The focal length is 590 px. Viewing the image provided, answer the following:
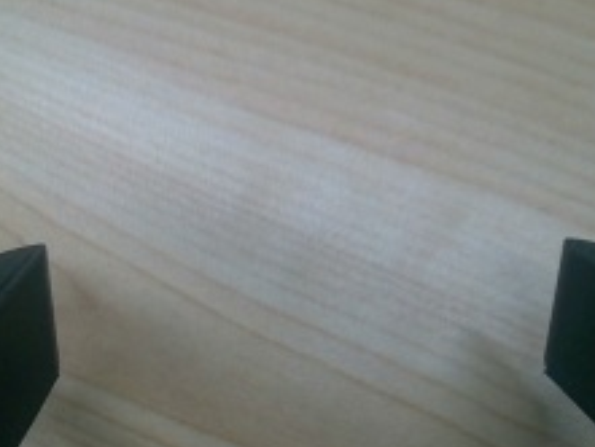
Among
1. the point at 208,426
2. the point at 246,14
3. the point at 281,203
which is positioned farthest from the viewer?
the point at 246,14

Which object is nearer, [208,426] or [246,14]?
[208,426]

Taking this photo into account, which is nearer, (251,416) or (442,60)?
(251,416)

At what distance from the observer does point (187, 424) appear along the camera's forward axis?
0.340ft

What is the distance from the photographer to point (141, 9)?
14.5cm

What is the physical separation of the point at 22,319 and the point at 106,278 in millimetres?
37

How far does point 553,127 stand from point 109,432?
4.53 inches

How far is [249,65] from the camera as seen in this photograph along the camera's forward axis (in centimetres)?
13.9

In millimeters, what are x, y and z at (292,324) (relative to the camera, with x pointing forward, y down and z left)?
(113, 19, 1)

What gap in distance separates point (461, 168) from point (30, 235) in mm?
93

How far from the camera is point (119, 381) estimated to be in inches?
4.14

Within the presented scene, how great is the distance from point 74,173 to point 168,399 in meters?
0.053

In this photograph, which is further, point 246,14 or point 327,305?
point 246,14

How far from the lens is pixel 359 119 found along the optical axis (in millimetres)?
135

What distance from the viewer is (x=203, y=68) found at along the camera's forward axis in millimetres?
138

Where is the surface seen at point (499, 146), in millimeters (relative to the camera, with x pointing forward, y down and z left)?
(135, -17, -45)

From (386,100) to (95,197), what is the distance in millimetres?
69

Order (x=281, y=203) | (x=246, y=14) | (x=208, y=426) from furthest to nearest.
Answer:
(x=246, y=14)
(x=281, y=203)
(x=208, y=426)

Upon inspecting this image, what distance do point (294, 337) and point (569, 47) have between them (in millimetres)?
101

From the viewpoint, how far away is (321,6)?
15.0 centimetres

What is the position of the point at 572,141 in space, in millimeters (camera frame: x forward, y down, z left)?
(137, -19, -61)

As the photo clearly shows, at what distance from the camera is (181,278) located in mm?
115

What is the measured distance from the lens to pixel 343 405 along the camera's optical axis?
0.353ft
